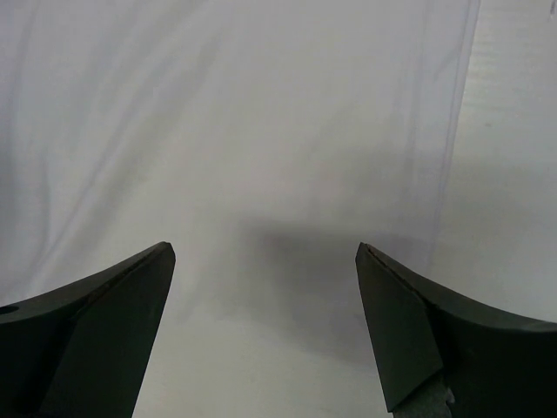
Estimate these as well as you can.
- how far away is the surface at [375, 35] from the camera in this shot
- 18.5 cm.
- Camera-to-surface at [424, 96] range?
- It's 18.6 cm away.
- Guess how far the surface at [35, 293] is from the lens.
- It's 31.1 cm away.
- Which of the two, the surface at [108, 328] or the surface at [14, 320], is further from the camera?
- Looks like the surface at [108, 328].
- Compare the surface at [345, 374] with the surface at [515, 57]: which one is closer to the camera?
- Pretty sure it's the surface at [515, 57].
